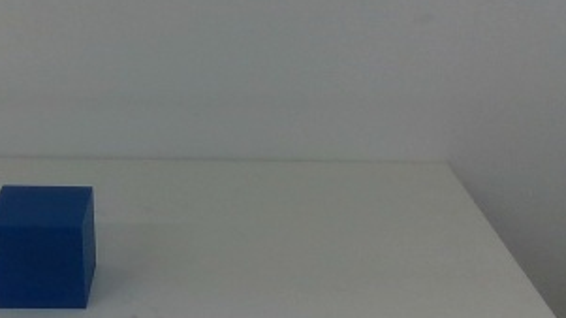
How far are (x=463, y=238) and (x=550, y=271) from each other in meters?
0.209

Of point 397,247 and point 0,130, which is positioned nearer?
point 397,247

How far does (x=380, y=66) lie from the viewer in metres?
0.656

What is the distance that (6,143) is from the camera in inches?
25.54

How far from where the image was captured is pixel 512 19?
0.652 metres

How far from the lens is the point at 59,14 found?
614 millimetres

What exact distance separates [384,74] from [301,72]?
0.063 m

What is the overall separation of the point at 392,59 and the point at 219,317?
0.278 metres

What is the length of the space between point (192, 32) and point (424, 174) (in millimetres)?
209

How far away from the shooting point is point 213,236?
55.0 centimetres

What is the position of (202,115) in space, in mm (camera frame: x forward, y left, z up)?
(656, 63, 34)

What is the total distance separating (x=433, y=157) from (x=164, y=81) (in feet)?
0.729

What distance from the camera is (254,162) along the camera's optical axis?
0.669 meters

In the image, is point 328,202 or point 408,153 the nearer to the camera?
point 328,202

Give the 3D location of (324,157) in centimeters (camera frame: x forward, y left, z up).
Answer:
(68.0, -3.3, 0.1)

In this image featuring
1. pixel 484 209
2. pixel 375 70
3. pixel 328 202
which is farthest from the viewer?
pixel 484 209

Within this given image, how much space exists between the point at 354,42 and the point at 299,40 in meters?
0.041

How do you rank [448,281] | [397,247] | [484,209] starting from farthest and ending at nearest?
[484,209] → [397,247] → [448,281]

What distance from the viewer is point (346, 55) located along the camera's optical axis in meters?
0.650

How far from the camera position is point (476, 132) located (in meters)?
0.686

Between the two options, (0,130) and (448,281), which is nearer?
(448,281)

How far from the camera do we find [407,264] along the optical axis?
53.1 cm

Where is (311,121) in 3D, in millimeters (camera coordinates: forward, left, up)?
(668, -22, 29)
